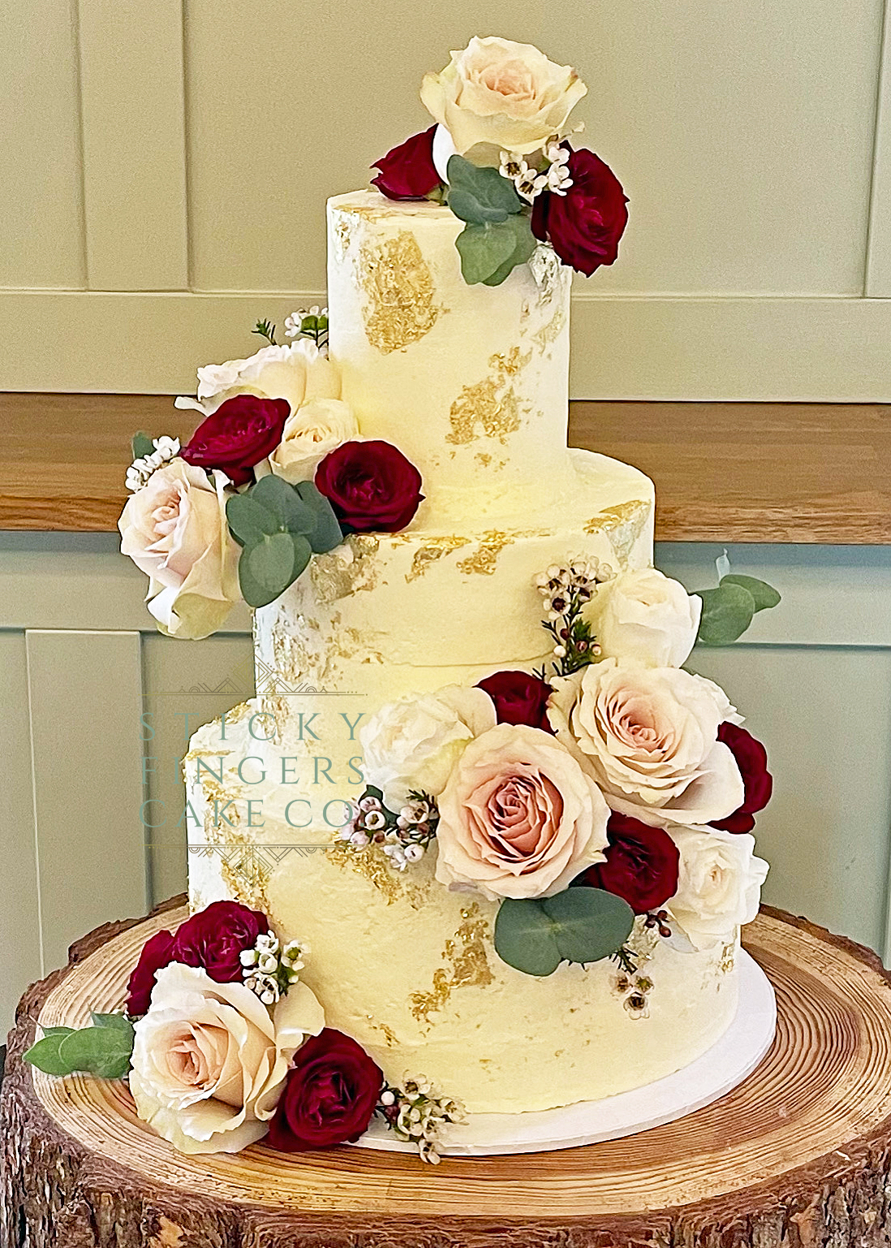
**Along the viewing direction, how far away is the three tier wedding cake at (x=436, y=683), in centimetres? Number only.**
106.2

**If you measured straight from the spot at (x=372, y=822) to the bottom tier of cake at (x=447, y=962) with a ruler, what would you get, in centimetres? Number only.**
7.3

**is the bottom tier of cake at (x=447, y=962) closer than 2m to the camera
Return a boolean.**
True

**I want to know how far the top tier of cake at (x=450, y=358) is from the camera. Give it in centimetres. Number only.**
106.5

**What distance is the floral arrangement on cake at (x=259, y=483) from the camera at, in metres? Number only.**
1.025

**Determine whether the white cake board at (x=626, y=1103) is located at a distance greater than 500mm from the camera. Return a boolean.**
True

